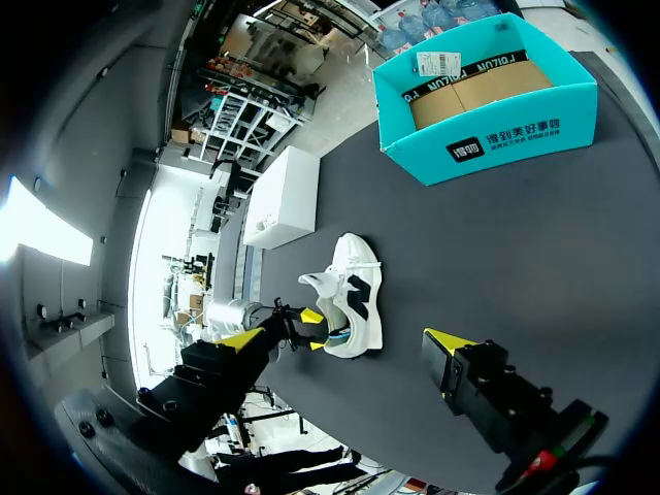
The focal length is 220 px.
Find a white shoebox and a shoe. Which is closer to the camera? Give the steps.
White shoebox: pixel (283, 201), depth ~ 64.3 cm
Shoe: pixel (349, 284), depth ~ 45.0 cm
Depths: 45.0 < 64.3
Closer: shoe
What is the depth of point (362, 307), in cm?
44.4
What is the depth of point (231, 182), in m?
3.08
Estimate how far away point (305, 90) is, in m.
2.94
